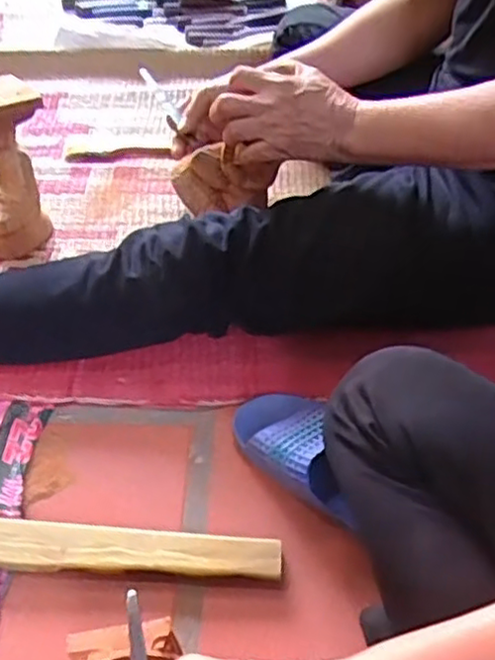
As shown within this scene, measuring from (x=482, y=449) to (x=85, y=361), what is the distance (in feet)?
1.310

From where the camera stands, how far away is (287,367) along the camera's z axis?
670 millimetres

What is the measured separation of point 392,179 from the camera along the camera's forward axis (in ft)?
2.273

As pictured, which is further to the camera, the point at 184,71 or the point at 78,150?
the point at 184,71

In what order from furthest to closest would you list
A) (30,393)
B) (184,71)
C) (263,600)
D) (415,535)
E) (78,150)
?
1. (184,71)
2. (78,150)
3. (30,393)
4. (263,600)
5. (415,535)

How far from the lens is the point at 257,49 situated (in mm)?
1100

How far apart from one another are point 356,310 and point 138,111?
54.9cm

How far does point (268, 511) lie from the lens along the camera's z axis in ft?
1.844

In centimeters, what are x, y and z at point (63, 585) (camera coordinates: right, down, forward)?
(-14.7, 20.4, 52.0)

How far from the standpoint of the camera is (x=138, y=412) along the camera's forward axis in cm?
64.4

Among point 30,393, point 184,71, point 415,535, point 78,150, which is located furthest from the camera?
point 184,71

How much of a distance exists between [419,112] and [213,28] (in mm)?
720

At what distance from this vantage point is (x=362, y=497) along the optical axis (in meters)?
0.448

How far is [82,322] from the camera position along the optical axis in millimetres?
650

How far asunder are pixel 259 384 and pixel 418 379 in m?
0.221

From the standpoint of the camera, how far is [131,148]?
96.1cm

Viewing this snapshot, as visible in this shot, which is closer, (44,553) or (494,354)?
(44,553)

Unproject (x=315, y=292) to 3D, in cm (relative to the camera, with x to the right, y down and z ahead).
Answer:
(6.5, -3.5, 65.8)

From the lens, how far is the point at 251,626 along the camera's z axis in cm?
50.0

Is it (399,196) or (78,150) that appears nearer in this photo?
(399,196)

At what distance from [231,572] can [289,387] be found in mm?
203

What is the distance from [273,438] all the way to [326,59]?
1.847 ft

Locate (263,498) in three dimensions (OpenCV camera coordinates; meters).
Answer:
(0.014, 0.145, 0.572)
